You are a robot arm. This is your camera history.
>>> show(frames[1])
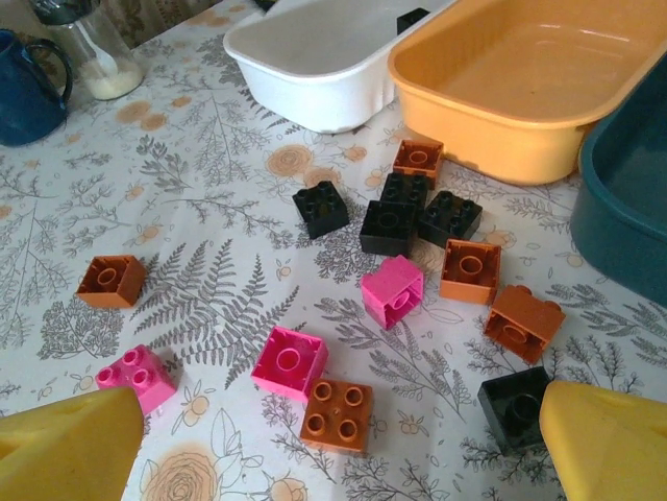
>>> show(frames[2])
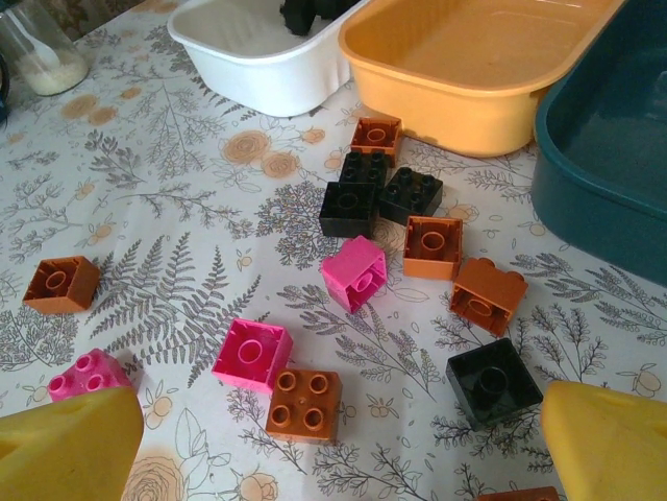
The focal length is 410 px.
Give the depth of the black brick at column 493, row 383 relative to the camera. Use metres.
The camera is 0.186 m from the black brick at column 493, row 383.
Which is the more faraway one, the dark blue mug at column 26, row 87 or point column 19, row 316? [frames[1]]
The dark blue mug at column 26, row 87, it's more distant.
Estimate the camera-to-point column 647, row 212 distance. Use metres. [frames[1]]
Depth: 0.265 m.
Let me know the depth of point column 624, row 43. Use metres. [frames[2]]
0.303 m or so.
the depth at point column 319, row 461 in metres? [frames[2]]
Around 0.198 m.
